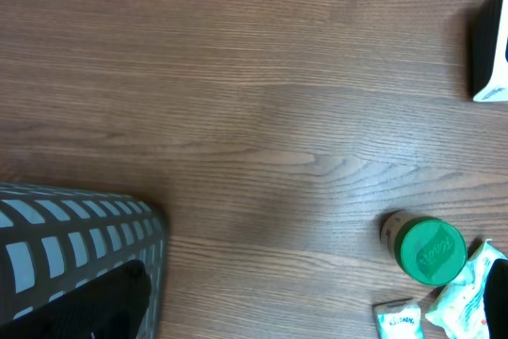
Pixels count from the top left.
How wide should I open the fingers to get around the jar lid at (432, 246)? 6.3 centimetres
